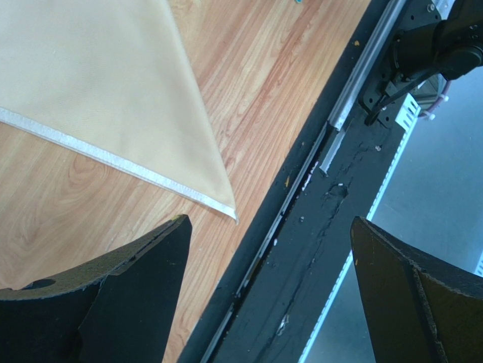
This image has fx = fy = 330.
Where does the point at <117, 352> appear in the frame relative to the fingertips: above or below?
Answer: Below.
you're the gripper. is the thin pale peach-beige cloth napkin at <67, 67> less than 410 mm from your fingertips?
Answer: Yes.
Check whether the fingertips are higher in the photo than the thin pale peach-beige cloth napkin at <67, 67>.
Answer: No.
